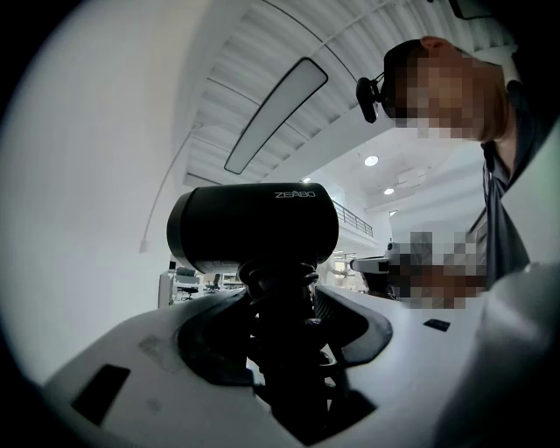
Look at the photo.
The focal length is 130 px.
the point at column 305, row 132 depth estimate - 117.9 cm
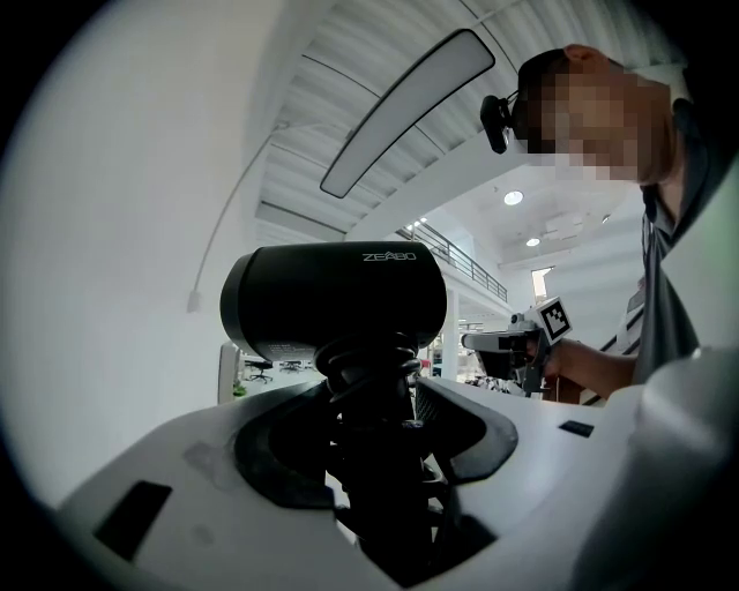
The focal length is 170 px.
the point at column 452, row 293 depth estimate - 344.2 cm
